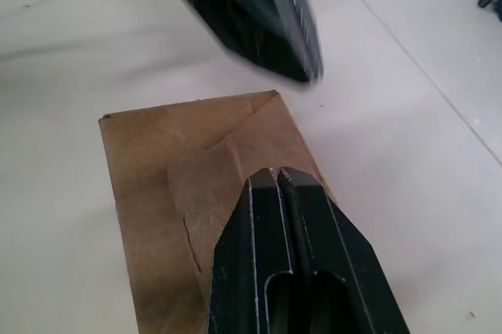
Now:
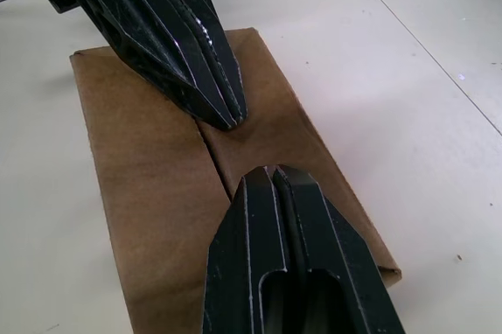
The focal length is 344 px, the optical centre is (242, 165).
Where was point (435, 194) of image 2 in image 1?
[447, 244]
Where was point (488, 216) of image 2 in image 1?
[500, 268]
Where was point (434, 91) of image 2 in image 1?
[447, 135]
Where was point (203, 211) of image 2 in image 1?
hidden
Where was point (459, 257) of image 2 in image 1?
[470, 312]
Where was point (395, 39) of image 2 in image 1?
[410, 81]
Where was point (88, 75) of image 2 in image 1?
[118, 143]
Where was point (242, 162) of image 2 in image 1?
hidden
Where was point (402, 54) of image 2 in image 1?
[416, 97]
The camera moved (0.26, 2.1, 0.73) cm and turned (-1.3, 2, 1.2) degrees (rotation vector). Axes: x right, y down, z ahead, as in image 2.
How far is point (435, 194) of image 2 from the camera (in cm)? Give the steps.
In image 1: (447, 244)
Lens distortion: small
Without the rotation = (447, 244) rotated by (1.3, -2, -1.2) degrees = (432, 230)
Parallax in y = 230 - 194 = 36 px
Pixels from centre = 230 - 165 = 65 px
Depth = (focal length * move down - pixels from centre * move ahead) / parallax = (344 * 2.1 - 65 * 0.73) / 36 = (722.4 - 47.45) / 36 = 674.95 / 36 = 18.7 cm
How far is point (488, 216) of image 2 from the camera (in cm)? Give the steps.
In image 1: (500, 268)
Lens distortion: small
Without the rotation = (500, 268) rotated by (1.3, -2, -1.2) degrees = (482, 252)
Parallax in y = 252 - 216 = 36 px
Pixels from centre = 252 - 165 = 87 px
Depth = (focal length * move down - pixels from centre * move ahead) / parallax = (344 * 2.1 - 87 * 0.73) / 36 = (722.4 - 63.51) / 36 = 658.89 / 36 = 18.3 cm
